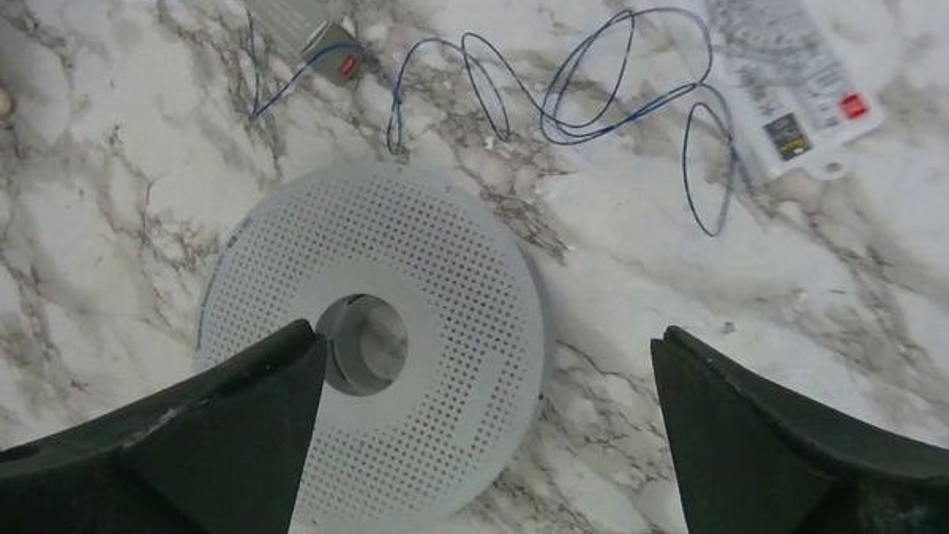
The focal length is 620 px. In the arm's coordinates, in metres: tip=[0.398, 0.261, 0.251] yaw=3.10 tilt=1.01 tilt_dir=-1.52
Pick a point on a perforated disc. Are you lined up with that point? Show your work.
Perforated disc: pixel (442, 288)
Going straight down, the gripper lands at: (562, 341)
Gap right in the image: about -0.057 m
Gap up in the image: about 0.029 m
Image right, in the arm's axes = (cos(yaw), sin(yaw)) = (cos(3.10), sin(3.10)) = (-0.999, 0.042)
Image up, in the arm's axes = (-sin(yaw), cos(yaw)) = (-0.042, -0.999)
Move = gap right * image right + gap up * image up = -0.057 * (-0.999, 0.042) + 0.029 * (-0.042, -0.999) = (0.056, -0.031) m
Goal = tip + move = (0.398, 0.261) + (0.056, -0.031) = (0.454, 0.230) m
Distance to move = sqrt(0.056^2 + (-0.031)^2) = 0.064 m
Lined up (within 0.02 m)? 0.064 >= 0.02, so no
